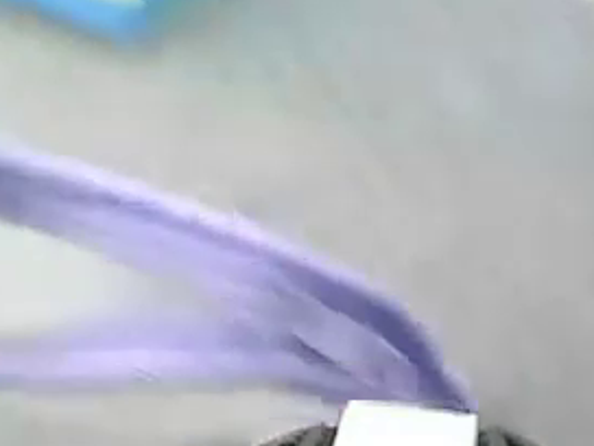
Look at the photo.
Q: What depth would a depth sensor at the camera report for the surface at (518, 348)?
A: Roughly 14.2 in
Q: What depth would a depth sensor at the camera report for the surface at (496, 208)?
A: Roughly 16.2 in
Q: What depth would a depth sensor at the camera report for the surface at (186, 68)?
A: Roughly 21.0 in
Q: What depth would a depth sensor at the camera report for the surface at (416, 160)?
A: Roughly 17.5 in
Q: What depth would a depth sensor at the camera report for the surface at (372, 191)?
A: Roughly 17.2 in
